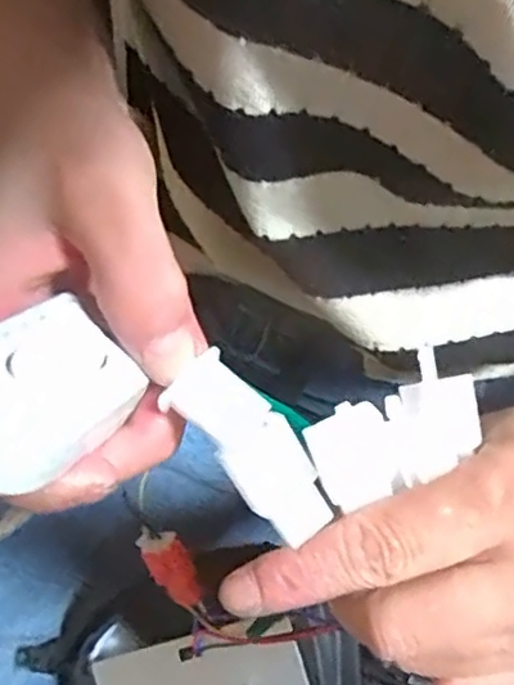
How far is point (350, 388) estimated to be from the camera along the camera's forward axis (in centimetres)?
36.1

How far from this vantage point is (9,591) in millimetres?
356

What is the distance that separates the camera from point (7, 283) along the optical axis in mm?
169

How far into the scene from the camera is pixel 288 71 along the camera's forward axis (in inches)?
9.08

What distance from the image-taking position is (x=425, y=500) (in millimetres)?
168

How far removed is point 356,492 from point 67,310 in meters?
0.079

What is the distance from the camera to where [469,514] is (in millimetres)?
163

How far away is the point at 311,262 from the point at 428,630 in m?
0.157

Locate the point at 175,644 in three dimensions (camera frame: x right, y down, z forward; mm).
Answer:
(-37, 140, 325)

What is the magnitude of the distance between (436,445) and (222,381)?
0.180 ft

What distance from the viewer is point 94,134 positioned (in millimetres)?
171

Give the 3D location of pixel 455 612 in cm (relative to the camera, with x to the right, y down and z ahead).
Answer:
(4.5, 6.2, 16.3)

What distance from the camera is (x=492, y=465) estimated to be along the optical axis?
0.168 m

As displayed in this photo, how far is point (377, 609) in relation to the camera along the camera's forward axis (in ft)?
0.557

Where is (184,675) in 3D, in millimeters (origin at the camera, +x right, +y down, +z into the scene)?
(-33, 155, 325)
